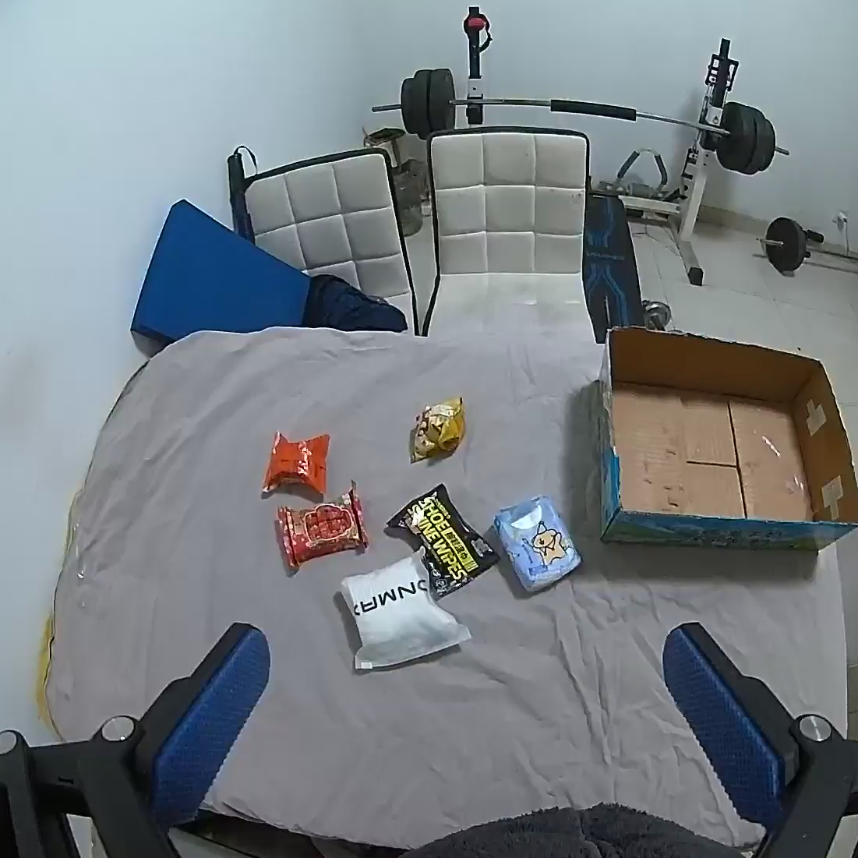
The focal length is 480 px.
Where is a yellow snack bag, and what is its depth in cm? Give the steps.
Position in the image: (436, 428)
Edge pixels: (411, 434), (465, 424)
Size in the image = √((465 - 411)² + (434 - 424)²) = 55 px
True size ≈ 7.5 cm
Distance from the camera = focal length × true size / size in the image = 480 × 7.5 / 55 = 65.5 cm
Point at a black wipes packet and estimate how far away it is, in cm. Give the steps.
Position in the image: (443, 541)
Edge pixels: (410, 500), (470, 581)
Size in the image = √((470 - 410)² + (581 - 500)²) = 101 px
True size ≈ 12.4 cm
Distance from the camera = focal length × true size / size in the image = 480 × 12.4 / 101 = 58.9 cm
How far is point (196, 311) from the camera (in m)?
0.805
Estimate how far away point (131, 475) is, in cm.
62.2
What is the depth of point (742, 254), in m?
1.932
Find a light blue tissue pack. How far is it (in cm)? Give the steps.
Position in the image: (538, 550)
Edge pixels: (518, 504), (555, 582)
Size in the image = √((555 - 518)² + (582 - 504)²) = 86 px
True size ≈ 10.2 cm
Distance from the camera = focal length × true size / size in the image = 480 × 10.2 / 86 = 56.9 cm
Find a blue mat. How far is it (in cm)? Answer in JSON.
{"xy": [213, 276], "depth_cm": 83.0}
